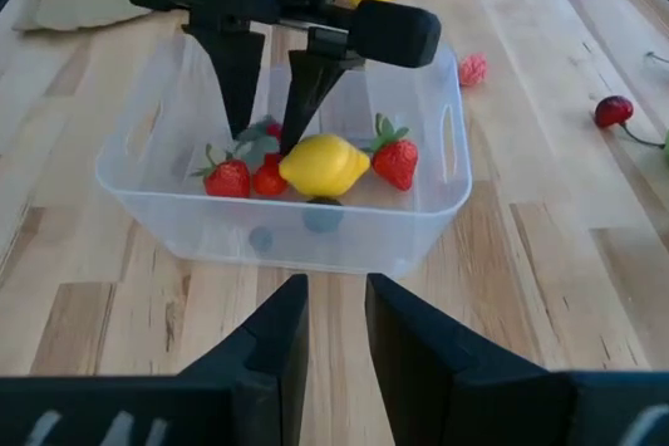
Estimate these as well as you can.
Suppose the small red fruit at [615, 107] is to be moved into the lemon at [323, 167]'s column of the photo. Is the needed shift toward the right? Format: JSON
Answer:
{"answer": "no"}
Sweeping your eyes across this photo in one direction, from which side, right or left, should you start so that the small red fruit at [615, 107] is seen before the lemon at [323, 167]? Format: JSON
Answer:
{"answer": "right"}
